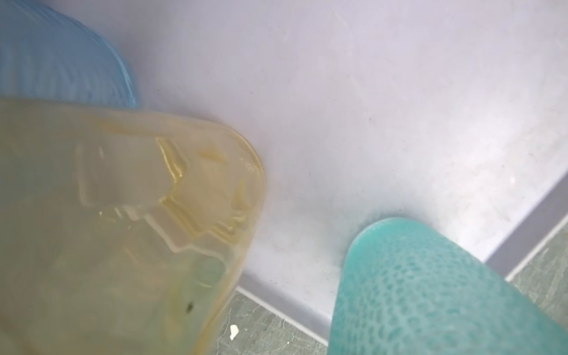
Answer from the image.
estimated 3D distance, the point at x=288, y=248 to the point at x=283, y=133:
6.0 cm.
the point at x=288, y=248 distance from viewpoint:
17.0 cm.
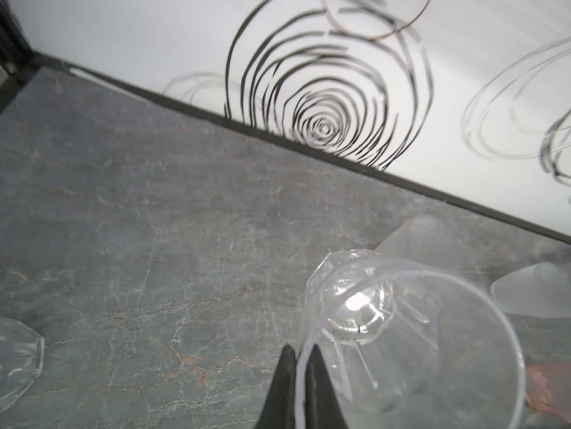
estimated 3D distance, the point at x=507, y=257 to the point at x=57, y=191:
69.9 cm.
the point at x=57, y=191 distance from viewpoint:
27.9 cm.
